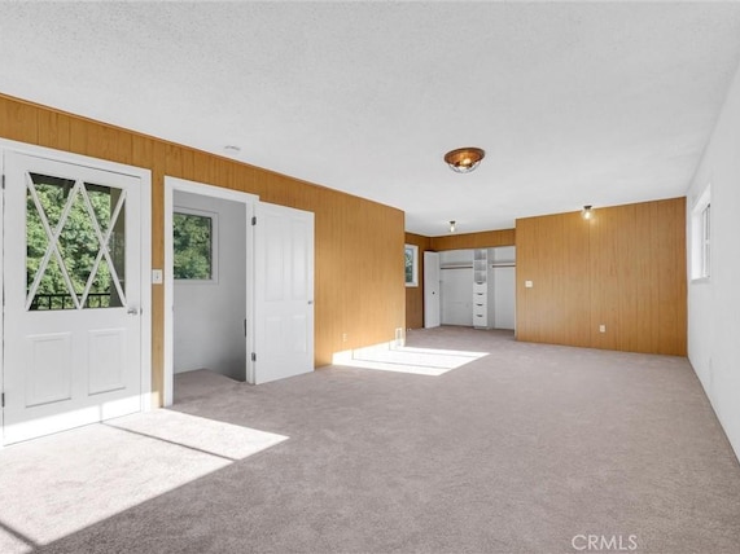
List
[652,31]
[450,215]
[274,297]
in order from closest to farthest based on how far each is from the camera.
[652,31] < [274,297] < [450,215]

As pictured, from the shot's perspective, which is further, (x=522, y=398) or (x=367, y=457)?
(x=522, y=398)

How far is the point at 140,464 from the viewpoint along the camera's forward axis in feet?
8.08

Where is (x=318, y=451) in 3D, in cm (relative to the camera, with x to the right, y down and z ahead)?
(-36, 119, 263)

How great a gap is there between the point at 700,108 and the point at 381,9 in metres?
2.76

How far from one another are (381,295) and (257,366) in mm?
2748

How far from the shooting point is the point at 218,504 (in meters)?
2.01

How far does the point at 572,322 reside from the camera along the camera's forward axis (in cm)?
720

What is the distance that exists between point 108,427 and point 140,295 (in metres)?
1.12

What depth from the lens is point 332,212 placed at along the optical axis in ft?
18.3

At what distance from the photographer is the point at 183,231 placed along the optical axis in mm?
5224

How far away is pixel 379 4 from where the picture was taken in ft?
6.18

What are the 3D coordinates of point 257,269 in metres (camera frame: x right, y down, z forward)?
(-1.31, -0.08, 4.46)

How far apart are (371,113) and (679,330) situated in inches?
241

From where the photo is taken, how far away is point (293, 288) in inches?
191

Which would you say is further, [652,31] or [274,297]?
[274,297]

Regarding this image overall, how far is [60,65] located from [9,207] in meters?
1.13

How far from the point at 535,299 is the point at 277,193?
5497 mm

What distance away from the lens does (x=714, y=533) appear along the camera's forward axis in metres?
1.77

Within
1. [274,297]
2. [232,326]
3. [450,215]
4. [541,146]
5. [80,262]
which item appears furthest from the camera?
[450,215]

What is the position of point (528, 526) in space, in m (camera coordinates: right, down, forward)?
(0.75, 1.18, 1.82)

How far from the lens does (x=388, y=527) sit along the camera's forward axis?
5.95ft
